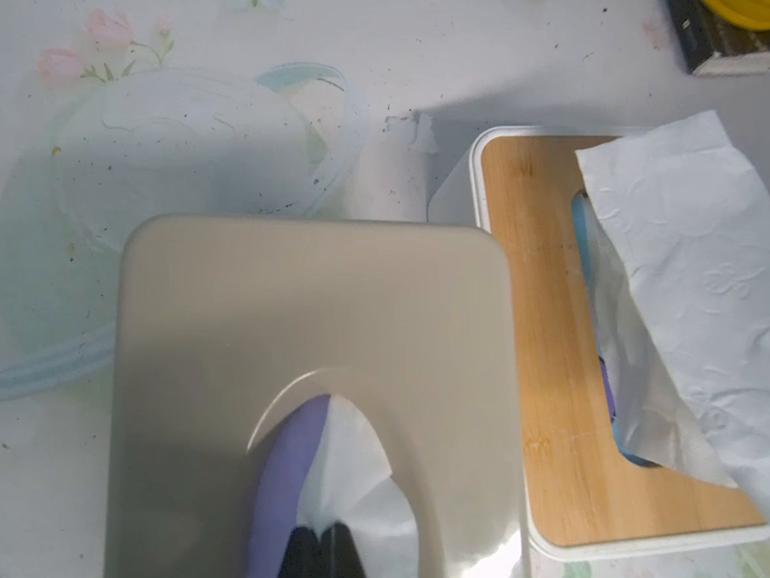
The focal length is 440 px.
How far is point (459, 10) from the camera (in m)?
0.300
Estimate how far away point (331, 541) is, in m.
0.087
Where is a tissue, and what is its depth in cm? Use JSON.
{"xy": [676, 191], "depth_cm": 16.0}
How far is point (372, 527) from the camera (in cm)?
8.8
